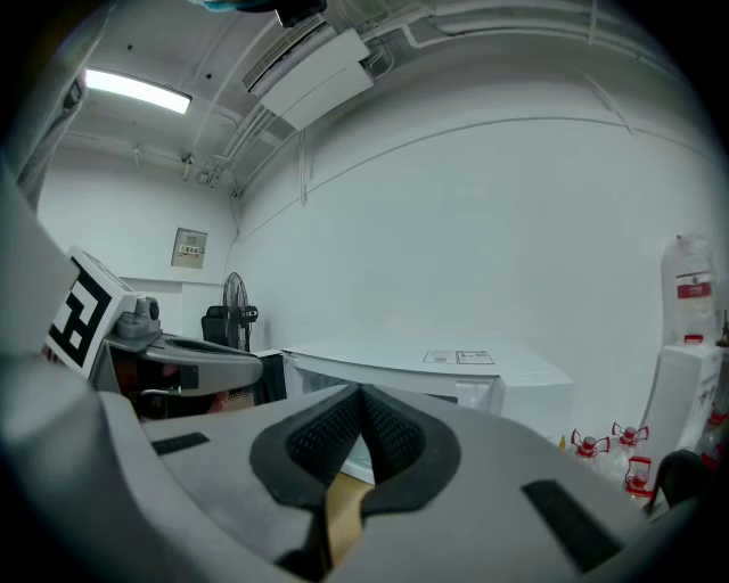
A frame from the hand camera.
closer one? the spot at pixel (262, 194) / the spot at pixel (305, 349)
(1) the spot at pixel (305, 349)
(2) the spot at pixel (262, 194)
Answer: 1
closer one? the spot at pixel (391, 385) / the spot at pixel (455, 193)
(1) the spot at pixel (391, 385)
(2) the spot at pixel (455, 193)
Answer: 1
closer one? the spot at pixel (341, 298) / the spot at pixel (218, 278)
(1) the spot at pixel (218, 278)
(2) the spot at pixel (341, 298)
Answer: 2
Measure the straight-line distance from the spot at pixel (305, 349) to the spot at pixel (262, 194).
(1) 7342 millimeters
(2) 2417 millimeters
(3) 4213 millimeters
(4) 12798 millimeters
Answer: 2
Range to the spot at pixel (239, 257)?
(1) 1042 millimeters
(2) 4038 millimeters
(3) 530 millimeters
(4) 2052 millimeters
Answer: 4
